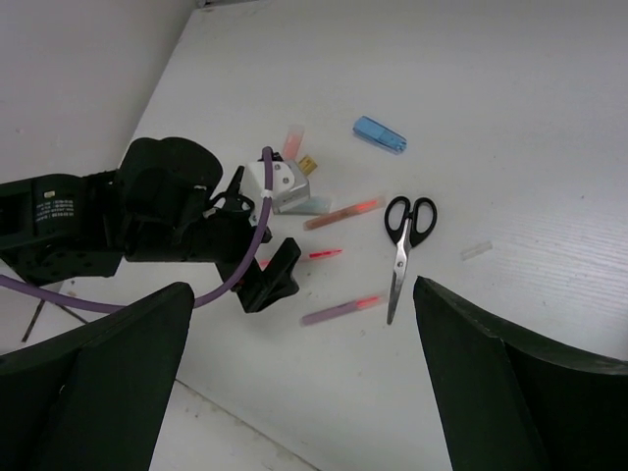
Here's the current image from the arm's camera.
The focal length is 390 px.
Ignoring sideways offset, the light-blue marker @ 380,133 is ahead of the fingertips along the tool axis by 14 in.
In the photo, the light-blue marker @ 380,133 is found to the right of the gripper.
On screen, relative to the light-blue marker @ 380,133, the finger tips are lower.
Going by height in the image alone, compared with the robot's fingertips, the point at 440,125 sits higher.
